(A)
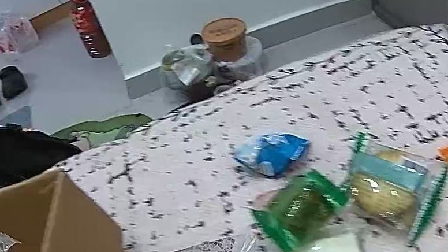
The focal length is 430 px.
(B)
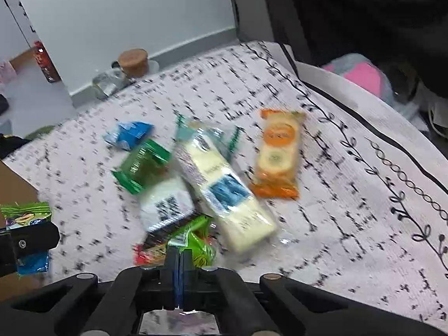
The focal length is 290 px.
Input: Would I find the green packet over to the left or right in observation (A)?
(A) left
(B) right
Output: (B)
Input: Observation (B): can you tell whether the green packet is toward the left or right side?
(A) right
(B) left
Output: (B)
